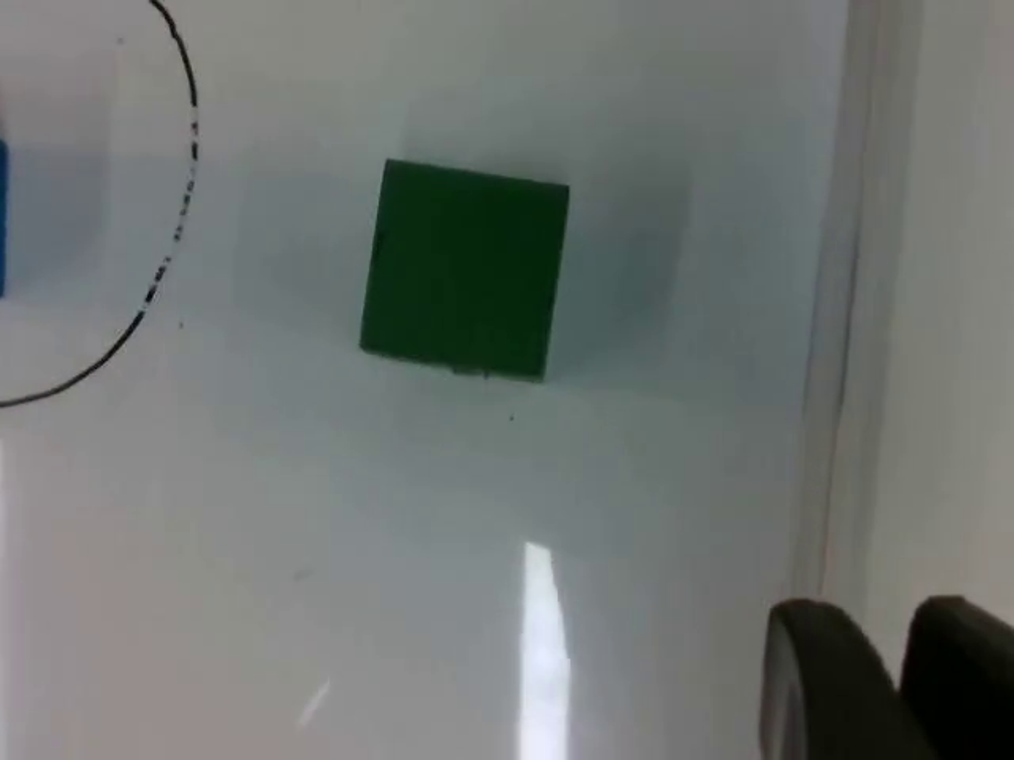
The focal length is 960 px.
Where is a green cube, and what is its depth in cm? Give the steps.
Pixel: (466, 269)
Edges: (449, 368), (478, 173)
Apparent span = √((478 - 449)² + (368 - 173)²) = 197 px
Physical span ≈ 5.0 cm
Depth = focal length · physical span / apparent span = 960 · 5.0 / 197 = 24.4 cm
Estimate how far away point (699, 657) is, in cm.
28.3
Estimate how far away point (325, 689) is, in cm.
29.0
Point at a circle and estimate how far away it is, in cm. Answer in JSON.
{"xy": [190, 125], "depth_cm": 30.3}
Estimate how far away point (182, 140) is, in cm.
30.2
